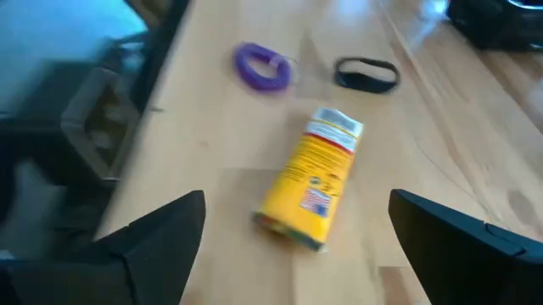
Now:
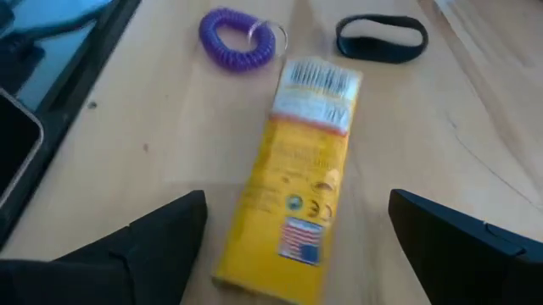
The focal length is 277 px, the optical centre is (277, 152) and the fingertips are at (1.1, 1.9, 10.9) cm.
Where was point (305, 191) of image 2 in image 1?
[323, 176]
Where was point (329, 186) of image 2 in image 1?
[338, 177]
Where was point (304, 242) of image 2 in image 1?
[318, 203]
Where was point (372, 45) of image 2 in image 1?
[361, 79]
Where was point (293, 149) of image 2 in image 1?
[318, 152]
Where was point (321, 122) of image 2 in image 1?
[337, 143]
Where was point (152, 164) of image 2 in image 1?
[210, 155]
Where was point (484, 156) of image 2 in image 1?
[437, 162]
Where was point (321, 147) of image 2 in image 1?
[336, 155]
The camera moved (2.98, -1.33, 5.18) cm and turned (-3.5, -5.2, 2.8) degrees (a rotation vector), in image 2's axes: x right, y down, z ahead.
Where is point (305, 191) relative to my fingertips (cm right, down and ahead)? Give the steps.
Match in image 1: (323, 176)
Lens distortion: small
With the camera's turn undone = (323, 176) rotated by (3.5, 5.2, -2.8) degrees = (350, 156)
Shift in x = 350 - 305 = 45 px
Pixels from centre = 350 - 277 = 73 px
Depth = (focal length * move right - pixels from centre * move ahead) / shift = (277 * 2.98 - 73 * 5.18) / 45 = (825.46 - 378.14) / 45 = 447.32 / 45 = 9.9 cm
Right of the camera = (x - centre x) * depth / focal length = (305 - 277) * 9.9 / 277 = 1.0 cm
Down from the camera = (y - centre y) * depth / focal length = (191 - 152) * 9.9 / 277 = 1.4 cm
From the fingertips = (right, down, depth) - fingertips = (1.0, 1.4, 9.9) - (1.1, 1.9, 10.9) = (-0.1, -0.5, -1.0) cm
Is that point where the fingertips would close? yes
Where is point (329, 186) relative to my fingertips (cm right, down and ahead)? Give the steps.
Match in image 1: (338, 177)
Lens distortion: small
With the camera's turn undone = (338, 177) rotated by (3.5, 5.2, -2.8) degrees = (365, 157)
Shift in x = 365 - 329 = 36 px
Pixels from centre = 365 - 277 = 88 px
Depth = (focal length * move right - pixels from centre * move ahead) / shift = (277 * 2.98 - 88 * 5.18) / 36 = (825.46 - 455.84) / 36 = 369.62 / 36 = 10.3 cm
Right of the camera = (x - centre x) * depth / focal length = (329 - 277) * 10.3 / 277 = 1.9 cm
Down from the camera = (y - centre y) * depth / focal length = (186 - 152) * 10.3 / 277 = 1.3 cm
From the fingertips = (right, down, depth) - fingertips = (1.9, 1.3, 10.3) - (1.1, 1.9, 10.9) = (0.8, -0.6, -0.6) cm
Is that point where the fingertips would close? yes
